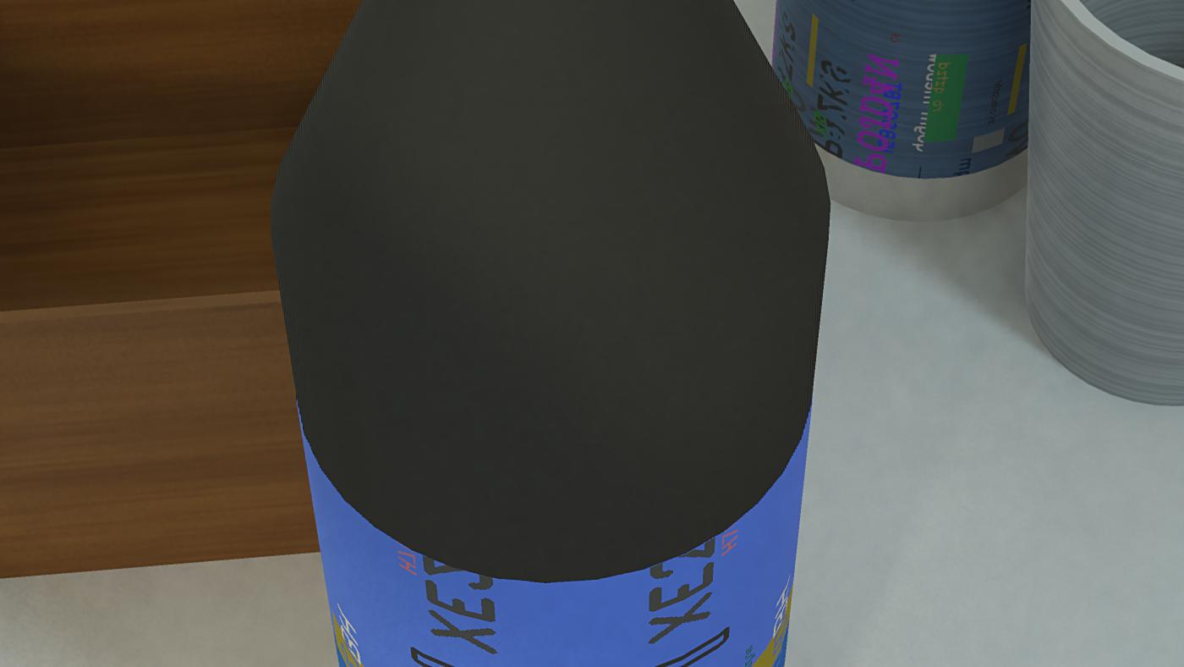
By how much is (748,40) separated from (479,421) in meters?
0.059

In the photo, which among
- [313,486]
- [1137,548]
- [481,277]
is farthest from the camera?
[1137,548]

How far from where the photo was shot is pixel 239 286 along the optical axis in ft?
1.866

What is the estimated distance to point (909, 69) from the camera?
1.792ft

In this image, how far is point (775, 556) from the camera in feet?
1.217

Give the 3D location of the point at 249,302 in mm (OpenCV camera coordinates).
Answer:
(-63, -6, 462)

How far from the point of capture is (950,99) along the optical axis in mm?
552

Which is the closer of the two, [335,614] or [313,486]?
[313,486]

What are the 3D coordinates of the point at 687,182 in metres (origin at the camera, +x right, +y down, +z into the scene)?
(0.012, -0.019, 0.306)

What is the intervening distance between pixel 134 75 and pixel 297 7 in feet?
0.142

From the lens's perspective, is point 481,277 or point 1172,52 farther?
point 1172,52

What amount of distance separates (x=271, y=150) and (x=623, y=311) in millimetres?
300

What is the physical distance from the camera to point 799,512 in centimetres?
38.2

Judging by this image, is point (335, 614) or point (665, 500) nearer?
point (665, 500)

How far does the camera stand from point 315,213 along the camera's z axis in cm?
32.1

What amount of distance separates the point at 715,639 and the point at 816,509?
0.166m

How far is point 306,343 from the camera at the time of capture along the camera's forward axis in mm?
331

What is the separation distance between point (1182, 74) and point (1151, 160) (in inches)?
1.02

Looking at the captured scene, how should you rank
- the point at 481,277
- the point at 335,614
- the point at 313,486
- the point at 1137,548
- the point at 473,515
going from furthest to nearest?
1. the point at 1137,548
2. the point at 335,614
3. the point at 313,486
4. the point at 473,515
5. the point at 481,277

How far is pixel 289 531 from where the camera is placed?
1.706 feet

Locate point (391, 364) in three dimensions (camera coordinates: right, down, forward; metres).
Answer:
(-0.026, 0.004, 0.317)

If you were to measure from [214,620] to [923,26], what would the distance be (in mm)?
196

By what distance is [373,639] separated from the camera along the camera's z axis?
37.7 centimetres
